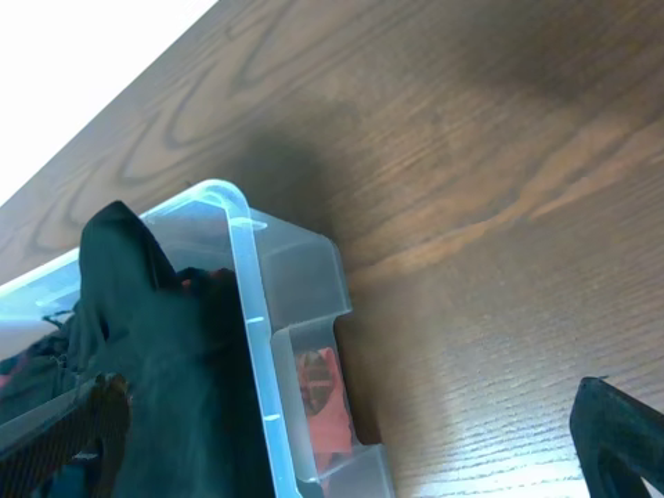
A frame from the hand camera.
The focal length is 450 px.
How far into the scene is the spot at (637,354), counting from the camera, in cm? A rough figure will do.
Roughly 26 cm.
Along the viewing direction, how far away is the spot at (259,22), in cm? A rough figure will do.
44 cm or so.
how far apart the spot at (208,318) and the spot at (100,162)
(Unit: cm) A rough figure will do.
My estimate is 41 cm.
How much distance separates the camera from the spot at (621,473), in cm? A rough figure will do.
8 cm from the camera.
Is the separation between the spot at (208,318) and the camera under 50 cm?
Yes.
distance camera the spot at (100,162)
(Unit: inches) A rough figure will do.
It's 22 in away.
